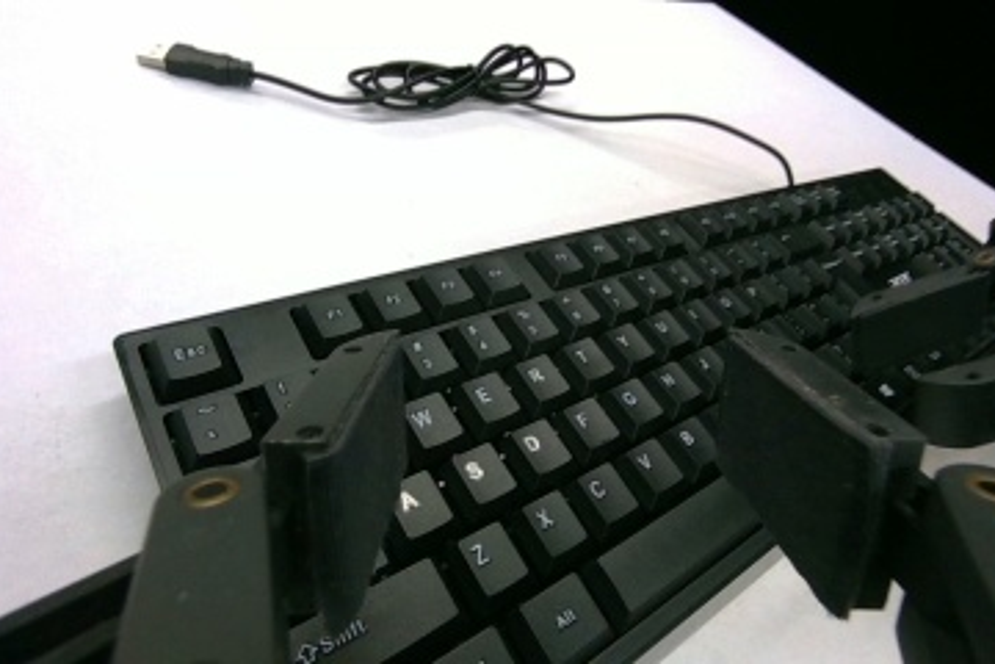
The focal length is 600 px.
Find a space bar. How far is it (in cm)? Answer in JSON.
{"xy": [670, 551], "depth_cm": 15.6}
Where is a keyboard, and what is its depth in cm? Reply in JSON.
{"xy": [576, 529], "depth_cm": 15.0}
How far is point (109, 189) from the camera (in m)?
0.21
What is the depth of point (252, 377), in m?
0.15
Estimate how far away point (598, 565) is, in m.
0.15
